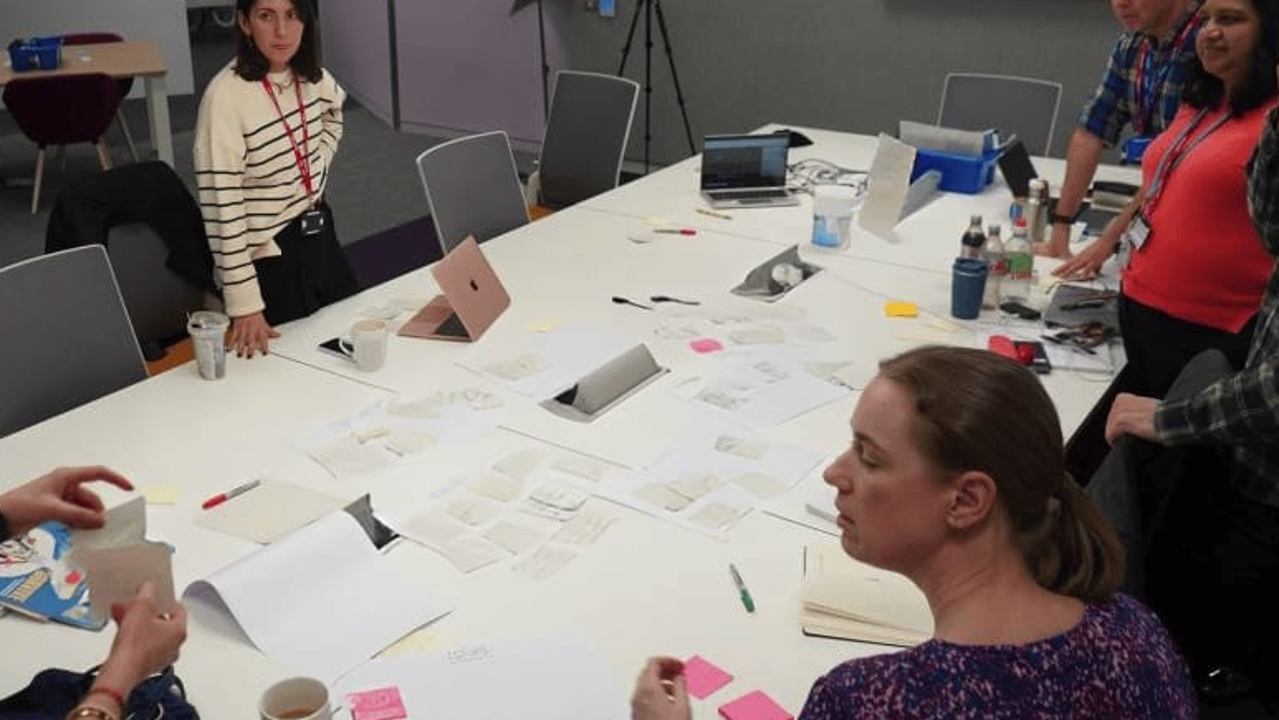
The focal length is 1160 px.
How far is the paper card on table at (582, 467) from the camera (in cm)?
224.6
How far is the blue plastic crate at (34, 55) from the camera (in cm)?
665.6
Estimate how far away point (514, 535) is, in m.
2.03
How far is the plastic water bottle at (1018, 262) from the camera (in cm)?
310.7
